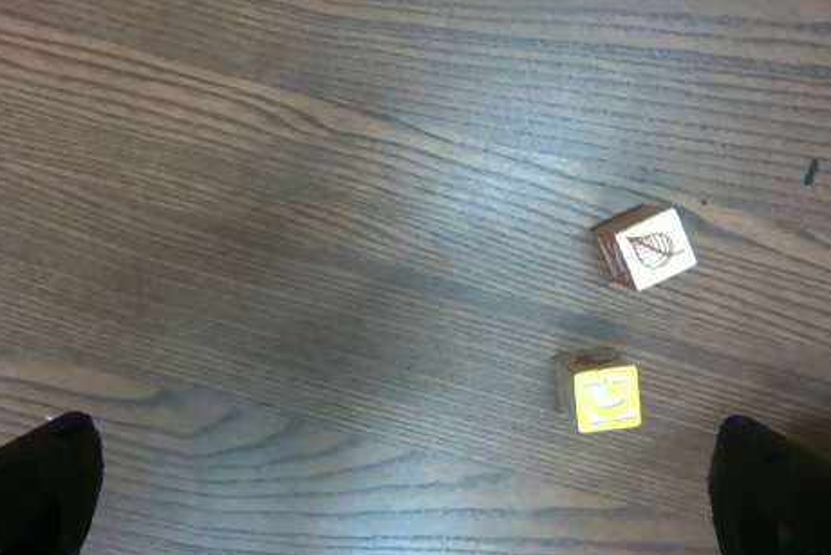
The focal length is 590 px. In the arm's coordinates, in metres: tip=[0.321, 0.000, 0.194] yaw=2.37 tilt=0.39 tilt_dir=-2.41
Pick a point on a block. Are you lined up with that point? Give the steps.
Block: at (642, 239)
Going straight down, the gripper lands at: (384, 281)
Gap right in the picture ≈ 0.117 m
Gap up in the picture ≈ 0.025 m
Picture right, in the arm's axes = (cos(yaw), sin(yaw)) = (cos(2.37), sin(2.37)) = (-0.717, 0.697)
Picture up, in the arm's axes = (-sin(yaw), cos(yaw)) = (-0.697, -0.717)
Move = gap right × picture right + gap up × picture up = 0.117 × (-0.717, 0.697) + 0.025 × (-0.697, -0.717) = (-0.101, 0.064) m
New position = tip + move = (0.321, 0.000) + (-0.101, 0.064) = (0.220, 0.064) m
Length of the move = √((-0.101)² + 0.064²) = 0.120 m
Lined up (within 0.02 m)? 0.120 ≥ 0.02, so no
